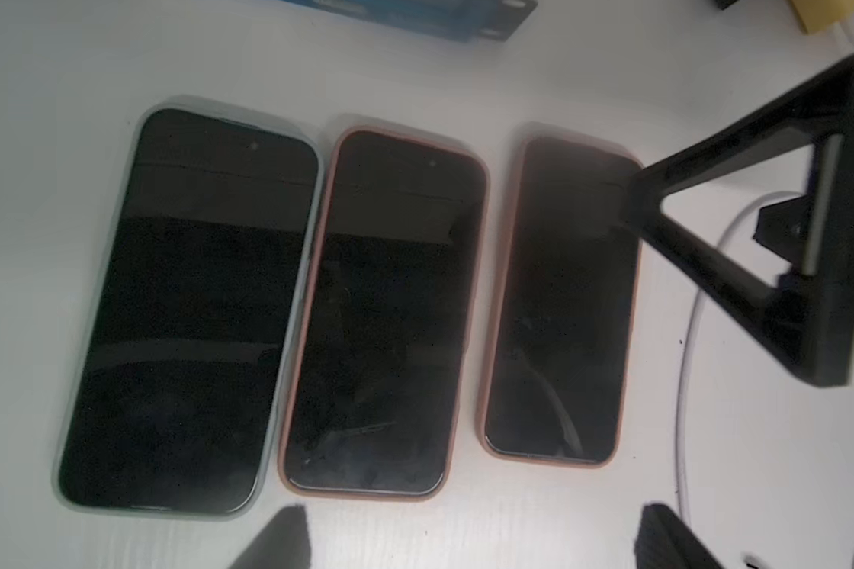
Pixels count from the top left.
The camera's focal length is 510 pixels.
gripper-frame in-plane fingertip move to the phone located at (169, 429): 4.6 in to the left and 2.6 in down.
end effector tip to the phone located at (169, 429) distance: 6.2 in.
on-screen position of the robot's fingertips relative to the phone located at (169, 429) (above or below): Below.
